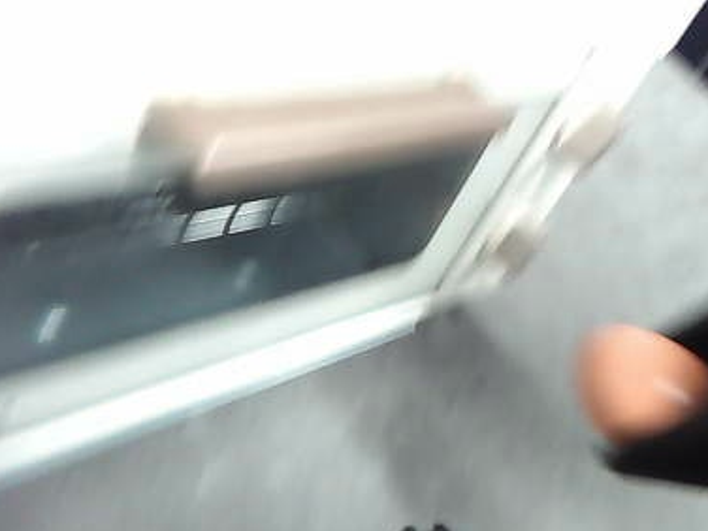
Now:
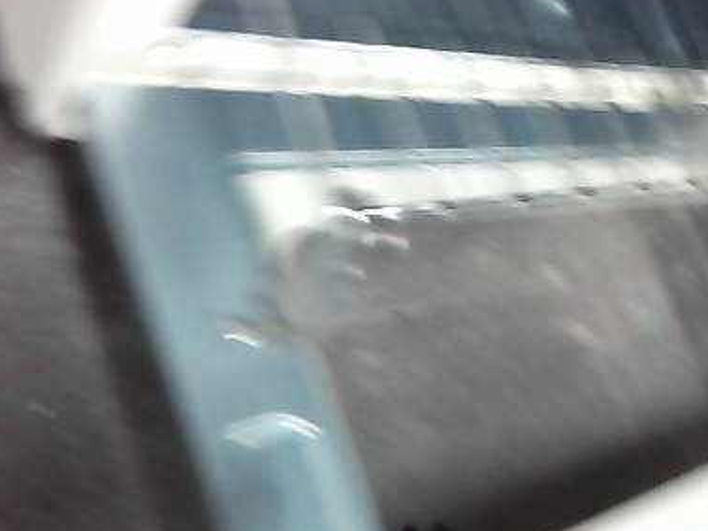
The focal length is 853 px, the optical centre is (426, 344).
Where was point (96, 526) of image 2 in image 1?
out of view
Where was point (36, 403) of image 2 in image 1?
out of view
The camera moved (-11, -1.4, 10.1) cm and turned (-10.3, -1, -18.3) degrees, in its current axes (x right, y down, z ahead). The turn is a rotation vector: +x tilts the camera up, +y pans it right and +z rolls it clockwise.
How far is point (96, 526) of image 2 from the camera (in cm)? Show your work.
Match in image 1: out of view, so can't triangulate
Depth by eye ≈ 18.8 cm
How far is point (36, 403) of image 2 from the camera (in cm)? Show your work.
Match in image 1: out of view, so can't triangulate
Depth by eye ≈ 19.0 cm
